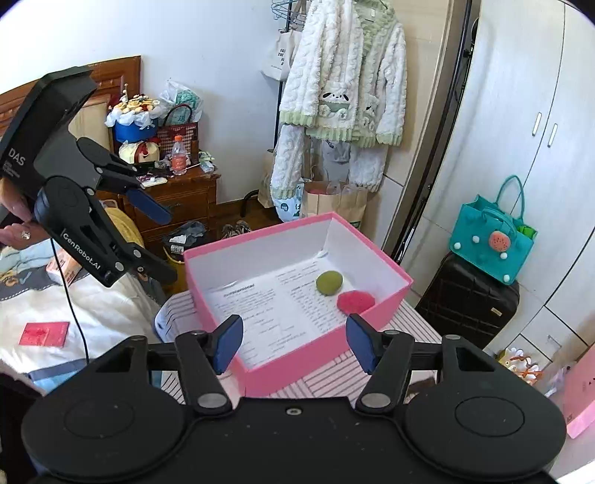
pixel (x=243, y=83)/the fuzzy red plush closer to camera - The fuzzy red plush.
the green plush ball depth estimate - 19.1 in.
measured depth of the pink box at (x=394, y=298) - 15.1 in.
